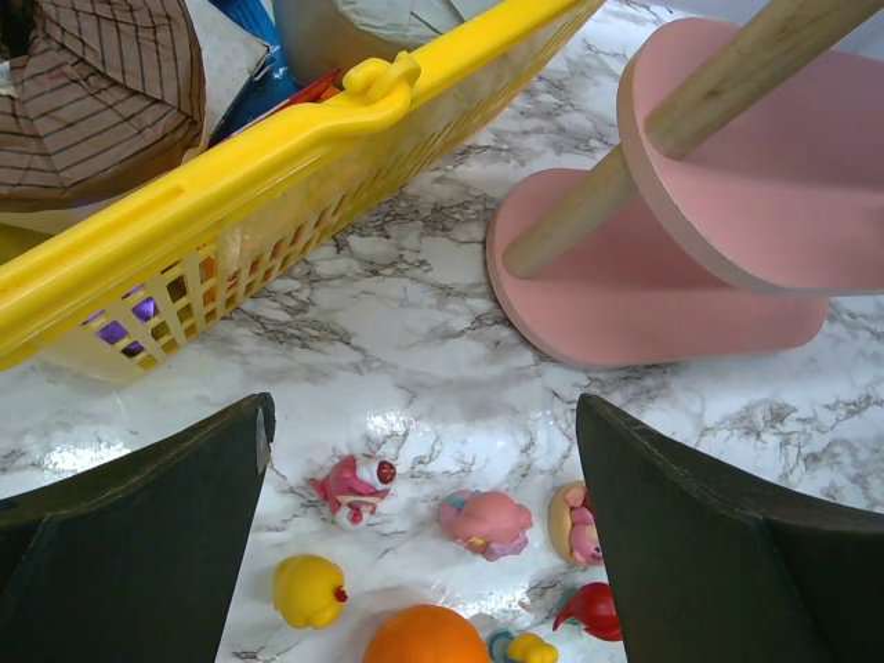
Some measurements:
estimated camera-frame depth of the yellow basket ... 15.2 centimeters
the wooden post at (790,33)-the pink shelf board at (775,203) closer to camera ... The wooden post
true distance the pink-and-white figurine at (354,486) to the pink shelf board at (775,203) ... 29.0 centimeters
